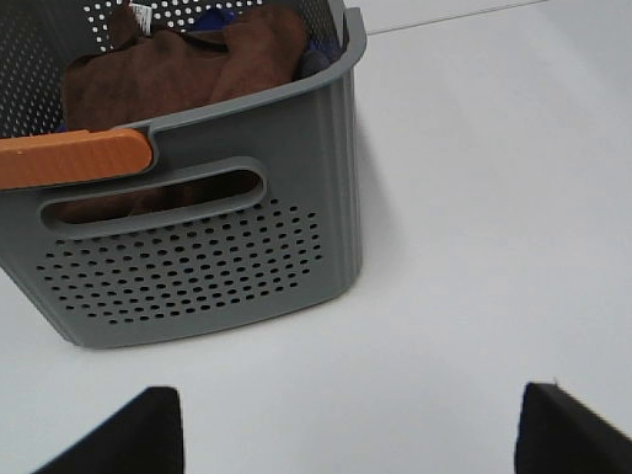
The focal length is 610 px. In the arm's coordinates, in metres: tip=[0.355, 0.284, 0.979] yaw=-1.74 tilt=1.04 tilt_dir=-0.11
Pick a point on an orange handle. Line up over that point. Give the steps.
Orange handle: at (55, 158)
Going straight down, the gripper lands: below the picture
Error right in the picture ≈ -0.145 m
Error up in the picture ≈ 0.172 m
Picture right, in the arm's axes = (cos(yaw), sin(yaw)) = (cos(-1.74), sin(-1.74)) = (-0.168, -0.986)
Picture up, in the arm's axes = (-sin(yaw), cos(yaw)) = (0.986, -0.168)
Move = error right × picture right + error up × picture up = -0.145 × (-0.168, -0.986) + 0.172 × (0.986, -0.168) = (0.194, 0.114) m
Target = tip + move = (0.355, 0.284) + (0.194, 0.114) = (0.549, 0.398) m
Length of the move = √(0.194² + 0.114²) = 0.225 m
Lined up before the move (within 0.02 m)? 0.225 ≥ 0.02, so no
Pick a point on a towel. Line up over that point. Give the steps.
Towel: at (178, 74)
Going straight down, the gripper lands: below the picture
Error right in the picture ≈ -0.139 m
Error up in the picture ≈ 0.351 m
Picture right, in the arm's axes = (cos(yaw), sin(yaw)) = (cos(-1.74), sin(-1.74)) = (-0.168, -0.986)
Picture up, in the arm's axes = (-sin(yaw), cos(yaw)) = (0.986, -0.168)
Move = error right × picture right + error up × picture up = -0.139 × (-0.168, -0.986) + 0.351 × (0.986, -0.168) = (0.369, 0.078) m
Target = tip + move = (0.355, 0.284) + (0.369, 0.078) = (0.724, 0.362) m
Length of the move = √(0.369² + 0.078²) = 0.377 m
Lined up before the move (within 0.02 m)? 0.377 ≥ 0.02, so no
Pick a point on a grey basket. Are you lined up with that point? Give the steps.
Grey basket: at (203, 259)
Going straight down, the gripper lands: below the picture
Error right in the picture ≈ -0.104 m
Error up in the picture ≈ 0.190 m
Picture right, in the arm's axes = (cos(yaw), sin(yaw)) = (cos(-1.74), sin(-1.74)) = (-0.168, -0.986)
Picture up, in the arm's axes = (-sin(yaw), cos(yaw)) = (0.986, -0.168)
Move = error right × picture right + error up × picture up = -0.104 × (-0.168, -0.986) + 0.190 × (0.986, -0.168) = (0.205, 0.071) m
Target = tip + move = (0.355, 0.284) + (0.205, 0.071) = (0.560, 0.355) m
Length of the move = √(0.205² + 0.071²) = 0.217 m
Lined up (within 0.02 m)? 0.217 ≥ 0.02, so no
